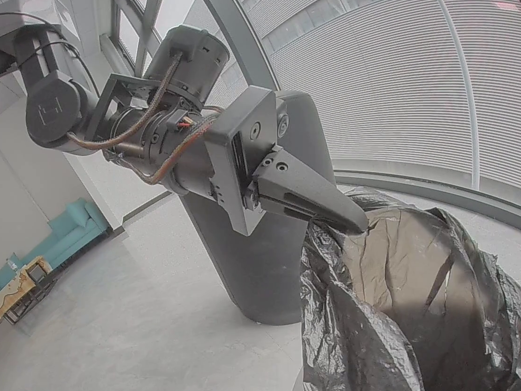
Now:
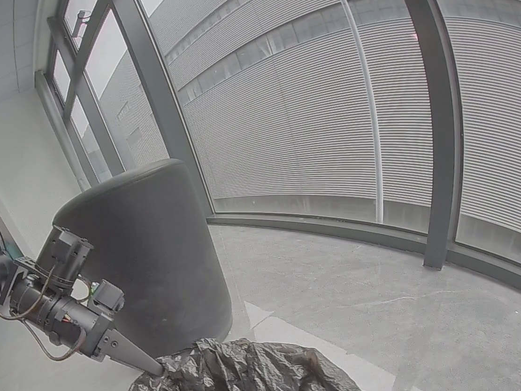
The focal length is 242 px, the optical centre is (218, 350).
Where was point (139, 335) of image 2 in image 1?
[250, 283]
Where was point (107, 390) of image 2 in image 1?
[202, 342]
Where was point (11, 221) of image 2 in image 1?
[88, 180]
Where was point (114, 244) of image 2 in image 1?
hidden
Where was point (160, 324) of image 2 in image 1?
[278, 271]
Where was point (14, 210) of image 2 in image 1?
[91, 170]
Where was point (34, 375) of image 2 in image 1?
[117, 324]
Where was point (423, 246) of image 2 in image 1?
out of view
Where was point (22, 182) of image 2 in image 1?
hidden
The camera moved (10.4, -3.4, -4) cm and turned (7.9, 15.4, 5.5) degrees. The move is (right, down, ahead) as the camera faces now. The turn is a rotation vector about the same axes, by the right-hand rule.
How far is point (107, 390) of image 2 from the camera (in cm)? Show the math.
In image 1: (202, 342)
Lens distortion: too large to triangulate
Depth ≈ 65.2 cm
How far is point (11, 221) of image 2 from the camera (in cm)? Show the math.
In image 1: (88, 180)
Lens distortion: too large to triangulate
Depth ≈ 219.7 cm
